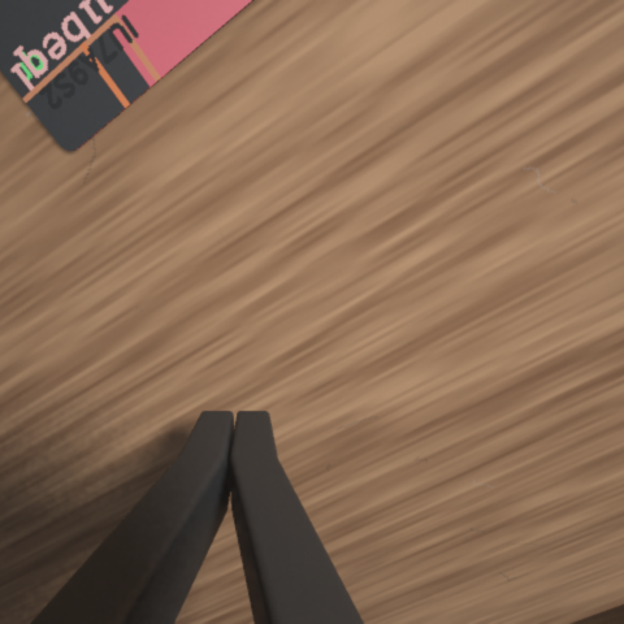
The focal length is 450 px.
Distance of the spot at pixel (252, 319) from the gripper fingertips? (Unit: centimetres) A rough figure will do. Close to 3 cm.
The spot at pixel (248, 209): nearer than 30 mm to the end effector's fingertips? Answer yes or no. no
